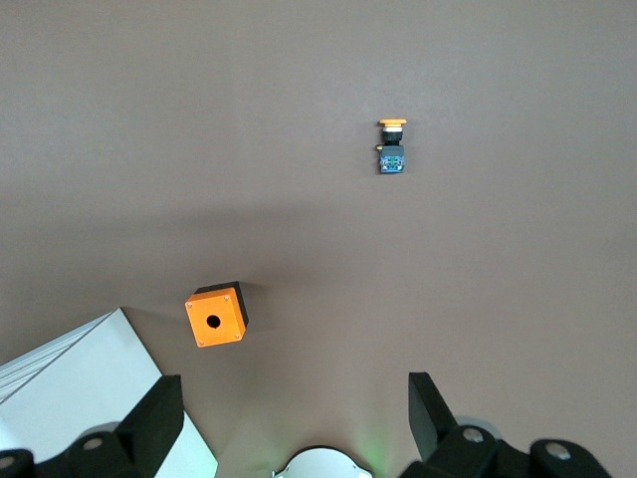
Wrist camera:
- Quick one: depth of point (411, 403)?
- 5.6 in.
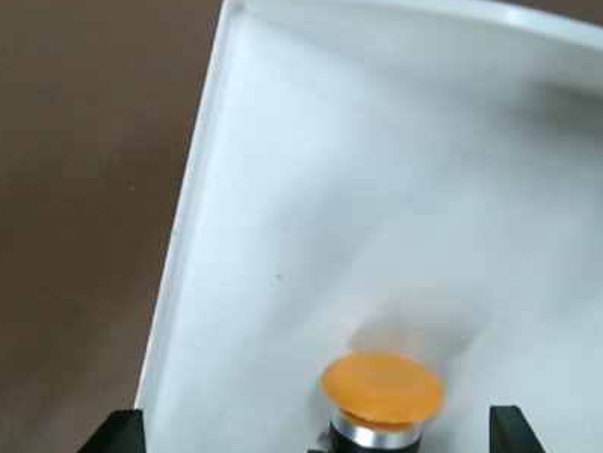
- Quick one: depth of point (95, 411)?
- 17.9 in.
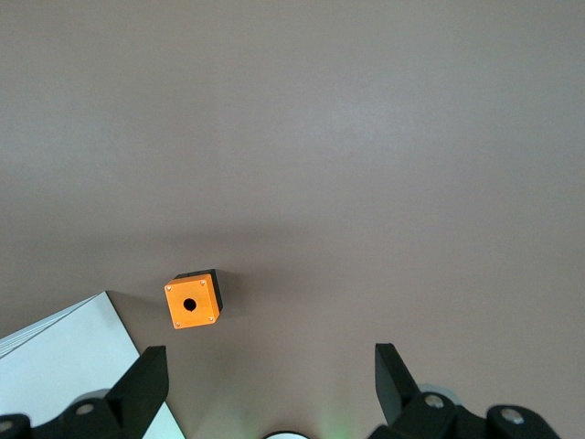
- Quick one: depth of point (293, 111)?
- 23.4 in.
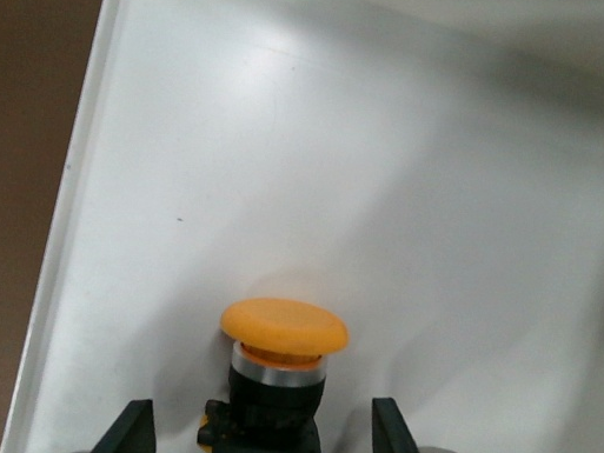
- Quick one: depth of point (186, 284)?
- 6.2 in.
